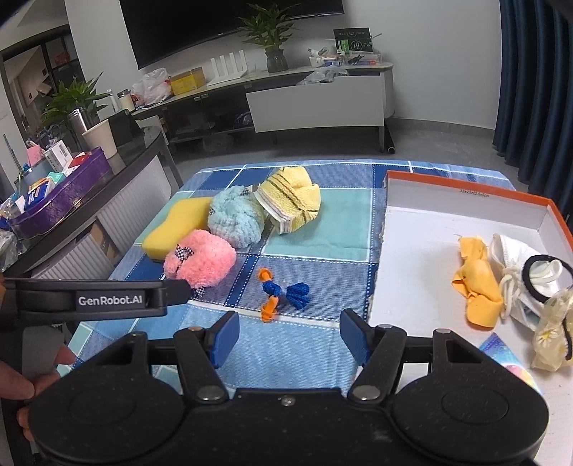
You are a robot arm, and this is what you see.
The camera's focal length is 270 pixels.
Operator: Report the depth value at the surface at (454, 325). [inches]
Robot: I'd estimate 7.0 inches.
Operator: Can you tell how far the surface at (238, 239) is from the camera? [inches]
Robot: The depth is 10.4 inches.
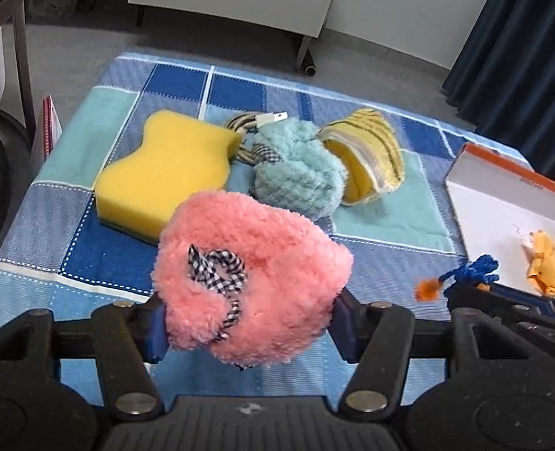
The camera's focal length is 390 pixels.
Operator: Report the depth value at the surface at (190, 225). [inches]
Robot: I'd estimate 5.0 inches.
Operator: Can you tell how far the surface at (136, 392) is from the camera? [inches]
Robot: The depth is 2.5 inches.
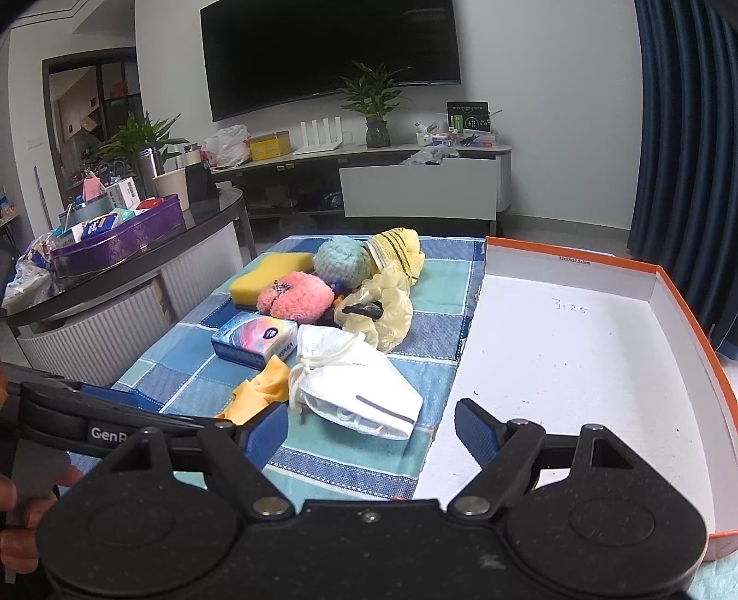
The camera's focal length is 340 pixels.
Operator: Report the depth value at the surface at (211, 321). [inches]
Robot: I'd estimate 14.3 inches.
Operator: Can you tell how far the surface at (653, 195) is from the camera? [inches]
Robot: The depth is 37.8 inches.
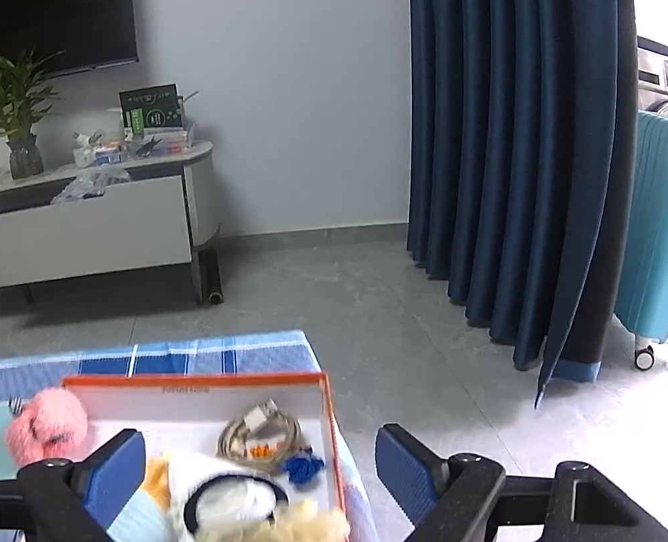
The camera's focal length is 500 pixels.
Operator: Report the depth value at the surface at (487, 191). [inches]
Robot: I'd estimate 43.2 inches.
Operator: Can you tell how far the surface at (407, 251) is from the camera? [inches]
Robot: The depth is 66.1 inches.
